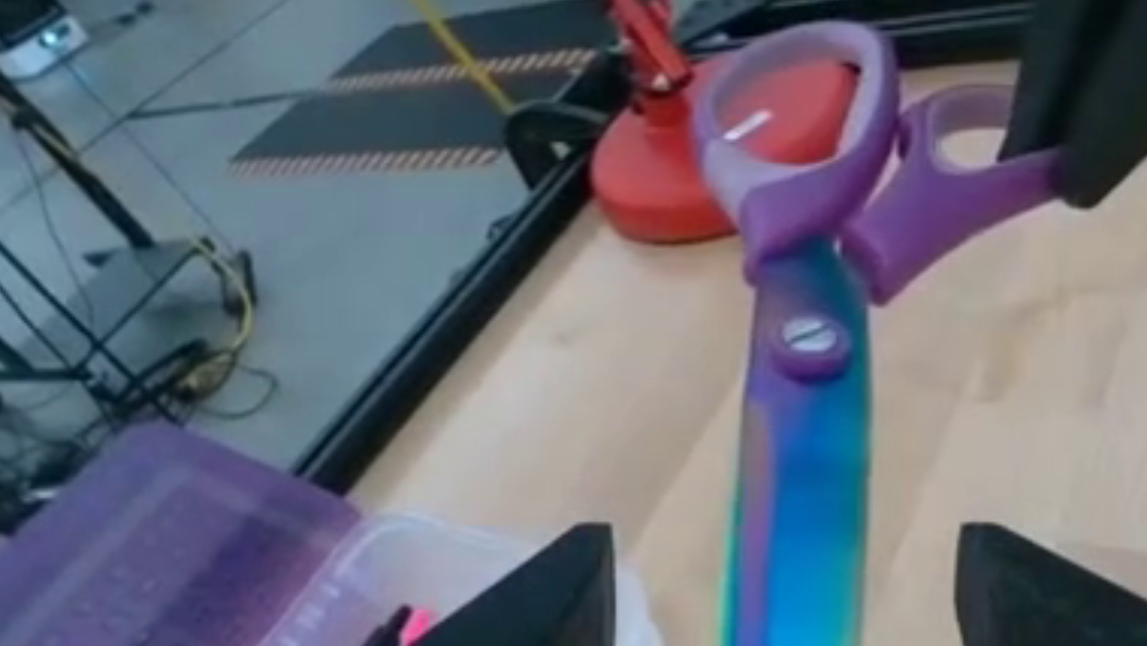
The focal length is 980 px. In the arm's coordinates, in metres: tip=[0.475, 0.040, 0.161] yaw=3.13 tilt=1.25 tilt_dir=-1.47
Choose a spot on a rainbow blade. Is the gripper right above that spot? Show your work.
Rainbow blade: at (786, 608)
Spot straight below the gripper: (792, 570)
Error right in the image: about 0.001 m
Error up in the image: about -0.012 m
Image right, in the arm's axes = (cos(yaw), sin(yaw)) = (cos(3.13), sin(3.13)) = (-1.000, 0.012)
Image up, in the arm's axes = (-sin(yaw), cos(yaw)) = (-0.012, -1.000)
Move = error right * image right + error up * image up = 0.001 * (-1.000, 0.012) + (-0.012) * (-0.012, -1.000) = (-0.001, 0.012) m
New position = tip + move = (0.475, 0.040) + (-0.001, 0.012) = (0.474, 0.052) m
Distance to move = sqrt((-0.001)^2 + 0.012^2) = 0.012 m
Lined up (within 0.02 m)? 0.012 < 0.02, so yes
